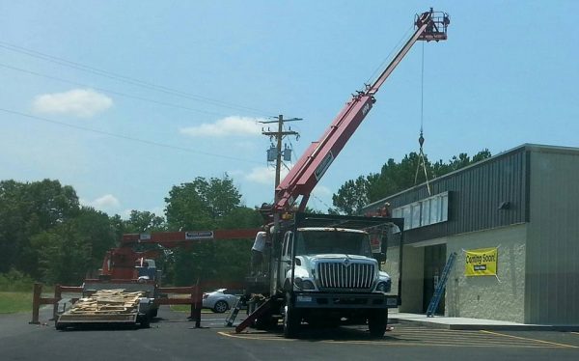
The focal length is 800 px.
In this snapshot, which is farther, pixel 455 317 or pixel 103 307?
pixel 455 317

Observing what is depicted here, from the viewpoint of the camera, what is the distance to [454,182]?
31953 millimetres

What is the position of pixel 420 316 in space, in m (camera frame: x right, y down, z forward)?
(5.34, 5.54, 32.81)

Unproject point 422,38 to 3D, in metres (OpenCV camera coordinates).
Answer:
(5.40, -5.79, 32.69)

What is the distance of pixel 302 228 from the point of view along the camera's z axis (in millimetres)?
20922

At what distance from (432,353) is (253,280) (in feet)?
31.9

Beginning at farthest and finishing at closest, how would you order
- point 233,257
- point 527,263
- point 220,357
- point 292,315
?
point 233,257 → point 527,263 → point 292,315 → point 220,357

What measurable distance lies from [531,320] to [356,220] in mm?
8384

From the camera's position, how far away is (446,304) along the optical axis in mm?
32281

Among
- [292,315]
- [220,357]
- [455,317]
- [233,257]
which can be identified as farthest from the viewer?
[233,257]

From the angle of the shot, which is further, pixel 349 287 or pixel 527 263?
pixel 527 263

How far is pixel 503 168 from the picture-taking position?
1093 inches

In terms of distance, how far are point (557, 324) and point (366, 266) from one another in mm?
9131

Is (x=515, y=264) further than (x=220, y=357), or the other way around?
(x=515, y=264)

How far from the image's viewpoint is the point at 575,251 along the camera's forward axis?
86.6 feet

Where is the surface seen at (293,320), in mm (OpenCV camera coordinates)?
(108, 3482, 19922)

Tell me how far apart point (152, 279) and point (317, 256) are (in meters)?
11.1

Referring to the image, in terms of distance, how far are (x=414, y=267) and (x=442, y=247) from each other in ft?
10.5

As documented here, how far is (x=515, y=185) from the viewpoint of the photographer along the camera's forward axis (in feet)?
87.9

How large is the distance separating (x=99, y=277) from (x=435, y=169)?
182 feet

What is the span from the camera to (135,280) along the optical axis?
2734cm

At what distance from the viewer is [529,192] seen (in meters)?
26.0

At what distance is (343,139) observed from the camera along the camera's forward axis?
96.6 feet
